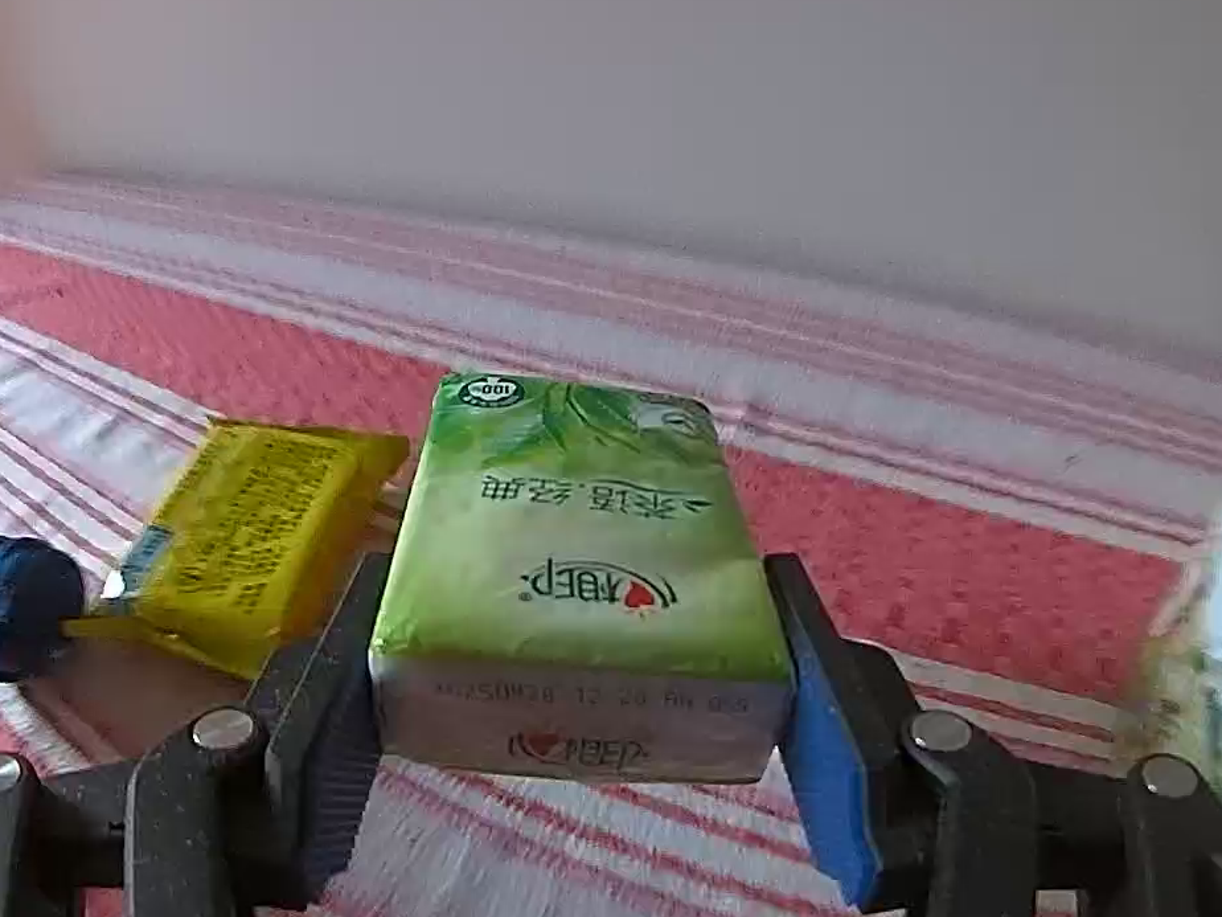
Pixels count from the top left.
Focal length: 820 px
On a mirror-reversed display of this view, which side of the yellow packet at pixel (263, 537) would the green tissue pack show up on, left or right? left
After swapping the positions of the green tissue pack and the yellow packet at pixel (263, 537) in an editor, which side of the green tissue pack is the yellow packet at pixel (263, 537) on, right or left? right
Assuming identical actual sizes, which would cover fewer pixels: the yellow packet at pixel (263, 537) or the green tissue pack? the yellow packet
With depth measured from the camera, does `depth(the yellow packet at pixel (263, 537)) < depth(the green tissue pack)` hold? no
